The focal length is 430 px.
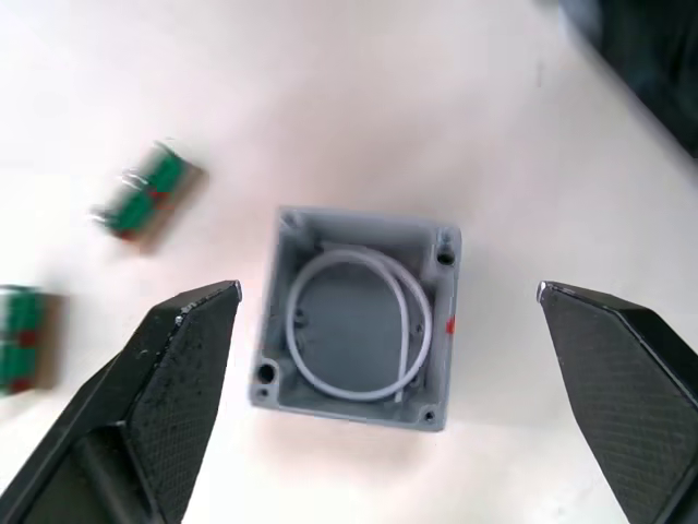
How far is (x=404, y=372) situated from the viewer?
0.155 m

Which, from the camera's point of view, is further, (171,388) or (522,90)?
(522,90)

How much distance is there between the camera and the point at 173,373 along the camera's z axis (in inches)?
2.63

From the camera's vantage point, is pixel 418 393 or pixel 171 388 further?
pixel 418 393

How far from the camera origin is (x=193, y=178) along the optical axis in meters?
0.212

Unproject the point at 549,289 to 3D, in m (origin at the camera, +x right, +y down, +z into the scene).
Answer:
(0.047, 0.007, 0.100)

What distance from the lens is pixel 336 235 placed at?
0.160 meters

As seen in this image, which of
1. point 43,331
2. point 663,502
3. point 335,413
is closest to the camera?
point 663,502

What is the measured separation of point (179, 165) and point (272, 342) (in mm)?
107

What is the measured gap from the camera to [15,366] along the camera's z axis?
0.187 meters

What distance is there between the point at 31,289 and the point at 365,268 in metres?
0.158

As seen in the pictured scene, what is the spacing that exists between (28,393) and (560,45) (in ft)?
1.035

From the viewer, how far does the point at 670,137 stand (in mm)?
215

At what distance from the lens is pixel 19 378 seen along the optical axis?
0.617 feet

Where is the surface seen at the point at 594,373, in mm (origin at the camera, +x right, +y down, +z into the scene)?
(46, 21, 80)

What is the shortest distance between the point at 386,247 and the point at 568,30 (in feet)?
0.575

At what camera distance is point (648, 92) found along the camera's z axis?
0.729ft

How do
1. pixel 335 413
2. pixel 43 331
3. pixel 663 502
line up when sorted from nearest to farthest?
1. pixel 663 502
2. pixel 335 413
3. pixel 43 331

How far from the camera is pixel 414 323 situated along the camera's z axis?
160 millimetres

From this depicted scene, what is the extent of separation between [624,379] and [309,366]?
0.116m

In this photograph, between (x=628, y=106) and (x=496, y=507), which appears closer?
(x=496, y=507)

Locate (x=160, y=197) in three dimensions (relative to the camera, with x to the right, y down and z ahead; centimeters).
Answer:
(-8.9, -3.0, 20.3)
